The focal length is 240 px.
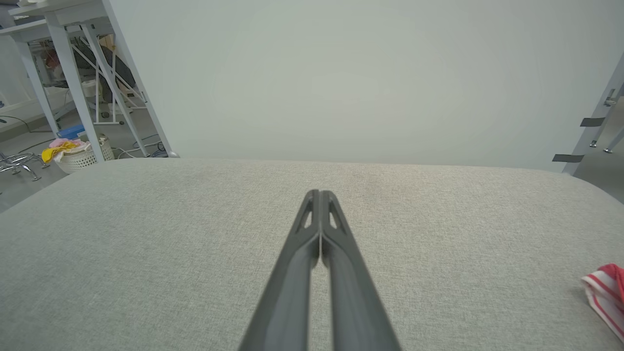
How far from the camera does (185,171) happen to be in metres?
0.47

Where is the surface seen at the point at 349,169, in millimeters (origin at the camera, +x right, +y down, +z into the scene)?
(69, -7, 437)

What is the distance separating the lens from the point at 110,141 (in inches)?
69.87

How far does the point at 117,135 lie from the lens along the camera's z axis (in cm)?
187.8

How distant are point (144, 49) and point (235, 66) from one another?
28.7 cm

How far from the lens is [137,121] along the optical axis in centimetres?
212.5

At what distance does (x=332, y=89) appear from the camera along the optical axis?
59.7 cm

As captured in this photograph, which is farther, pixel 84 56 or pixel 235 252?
pixel 84 56

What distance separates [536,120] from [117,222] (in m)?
0.84

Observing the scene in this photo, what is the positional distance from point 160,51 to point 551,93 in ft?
3.17

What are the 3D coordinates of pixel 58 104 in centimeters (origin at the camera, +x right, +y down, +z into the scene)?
(-262.4, -71.6, 235.5)

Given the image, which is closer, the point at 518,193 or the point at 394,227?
the point at 394,227

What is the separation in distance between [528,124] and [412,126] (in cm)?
25.4

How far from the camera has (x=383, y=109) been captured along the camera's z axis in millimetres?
593

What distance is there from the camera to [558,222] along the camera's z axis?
11.26 inches

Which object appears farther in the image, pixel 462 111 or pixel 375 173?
pixel 462 111

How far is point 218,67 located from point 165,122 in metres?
0.30

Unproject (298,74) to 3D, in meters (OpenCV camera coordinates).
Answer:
(-0.033, -0.248, 0.597)

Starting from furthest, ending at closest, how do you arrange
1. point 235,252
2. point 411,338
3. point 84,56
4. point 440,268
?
1. point 84,56
2. point 235,252
3. point 440,268
4. point 411,338

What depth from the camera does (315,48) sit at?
55.5 cm

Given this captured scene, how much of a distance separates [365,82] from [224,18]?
37.3 centimetres

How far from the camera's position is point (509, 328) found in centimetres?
19.2

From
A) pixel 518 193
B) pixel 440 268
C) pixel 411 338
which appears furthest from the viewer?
pixel 518 193
